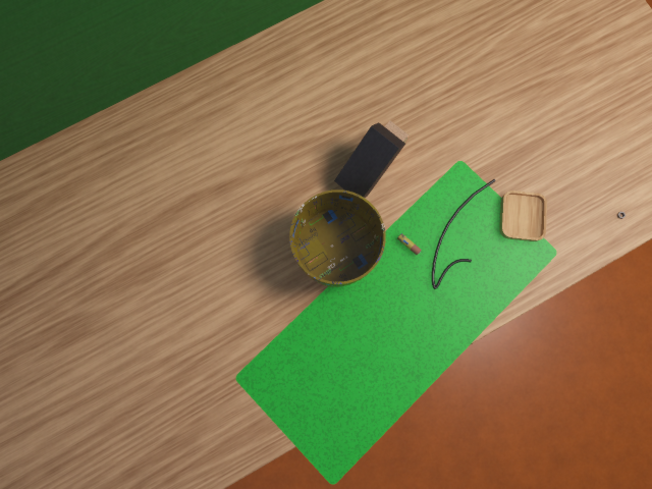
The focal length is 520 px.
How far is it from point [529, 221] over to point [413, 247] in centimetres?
roughly 23.7 centimeters
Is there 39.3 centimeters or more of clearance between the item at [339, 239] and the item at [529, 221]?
no
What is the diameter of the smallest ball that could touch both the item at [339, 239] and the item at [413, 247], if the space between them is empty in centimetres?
roughly 4.2 centimeters
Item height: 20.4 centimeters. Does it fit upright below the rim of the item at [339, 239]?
no
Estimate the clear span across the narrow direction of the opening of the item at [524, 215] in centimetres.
roughly 7.5 centimeters
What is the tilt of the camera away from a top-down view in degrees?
roughly 10°
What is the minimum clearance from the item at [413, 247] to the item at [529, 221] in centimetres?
roughly 16.1 centimeters
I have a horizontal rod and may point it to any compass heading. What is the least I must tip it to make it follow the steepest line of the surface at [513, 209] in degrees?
roughly 0°
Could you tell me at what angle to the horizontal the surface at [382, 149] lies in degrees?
roughly 40°
